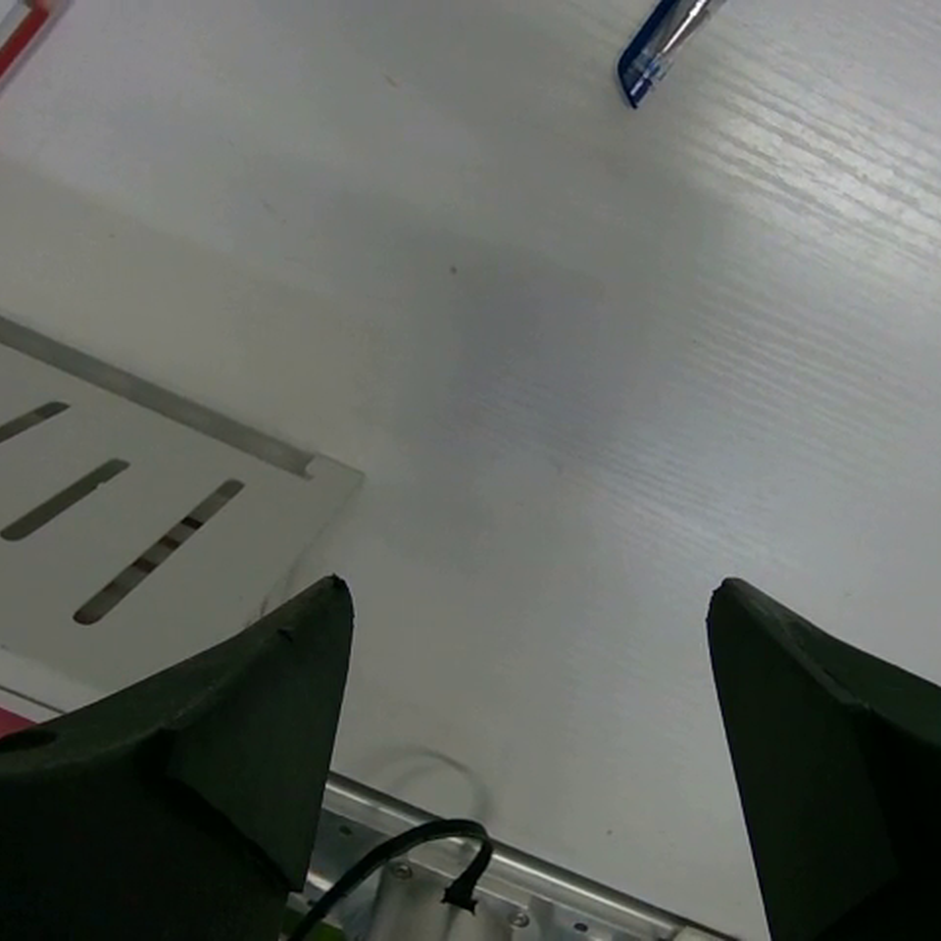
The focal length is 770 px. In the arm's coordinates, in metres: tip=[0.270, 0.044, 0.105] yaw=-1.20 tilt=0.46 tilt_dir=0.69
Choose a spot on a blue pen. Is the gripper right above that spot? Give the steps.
Blue pen: at (643, 63)
Where the gripper would land: (588, 394)
Offset right in the picture ≈ 0.015 m
Offset up in the picture ≈ 0.099 m
Picture right, in the arm's axes = (cos(yaw), sin(yaw)) = (cos(-1.20), sin(-1.20)) = (0.362, -0.932)
Picture up, in the arm's axes = (-sin(yaw), cos(yaw)) = (0.932, 0.362)
Move = offset right · picture right + offset up · picture up = 0.015 · (0.362, -0.932) + 0.099 · (0.932, 0.362) = (0.098, 0.022) m
New position = tip + move = (0.270, 0.044) + (0.098, 0.022) = (0.368, 0.066) m
Length of the move = √(0.098² + 0.022²) = 0.100 m
Lined up (within 0.02 m)? 0.100 ≥ 0.02, so no
